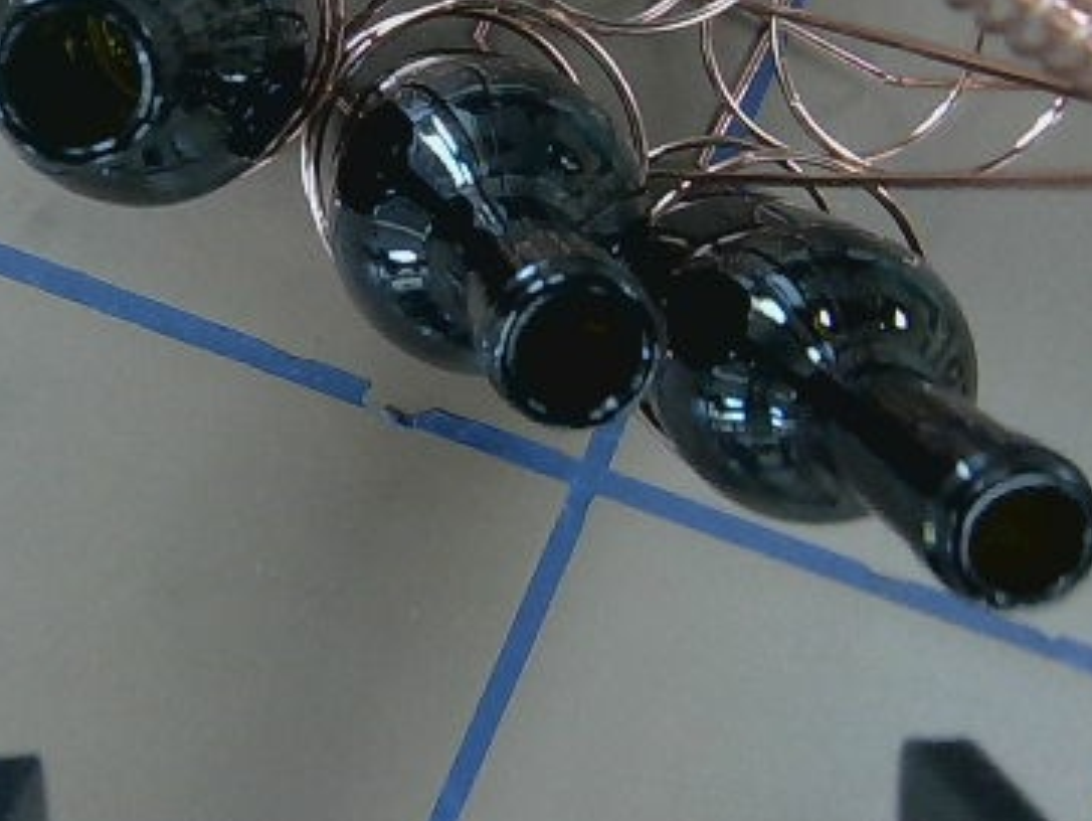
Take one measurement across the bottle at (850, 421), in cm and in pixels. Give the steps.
Actual span ≈ 6.2 cm
Endpoints: (811, 519), (916, 262)
Span in the image = sqrt((916 - 811)^2 + (519 - 262)^2) = 278 px
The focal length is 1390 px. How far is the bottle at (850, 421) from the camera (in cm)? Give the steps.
Distance = focal length * actual span / span in the image = 1390 * 6.2 / 278 = 31.0 cm
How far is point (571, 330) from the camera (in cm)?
21.7
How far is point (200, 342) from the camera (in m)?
0.467
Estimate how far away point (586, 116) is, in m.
0.308
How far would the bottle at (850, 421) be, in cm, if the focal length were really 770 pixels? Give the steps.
Distance = focal length * actual span / span in the image = 770 * 6.2 / 278 = 17.2 cm
